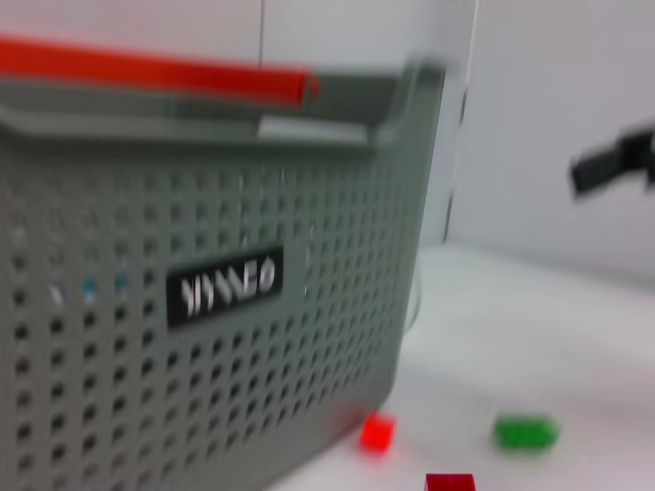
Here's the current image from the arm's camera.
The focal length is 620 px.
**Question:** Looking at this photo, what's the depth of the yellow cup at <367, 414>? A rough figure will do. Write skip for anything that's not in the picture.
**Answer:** skip

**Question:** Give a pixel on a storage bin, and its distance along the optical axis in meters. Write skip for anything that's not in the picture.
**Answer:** <205, 307>, 0.23m

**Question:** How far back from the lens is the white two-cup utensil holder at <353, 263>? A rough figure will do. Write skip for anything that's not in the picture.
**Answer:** skip

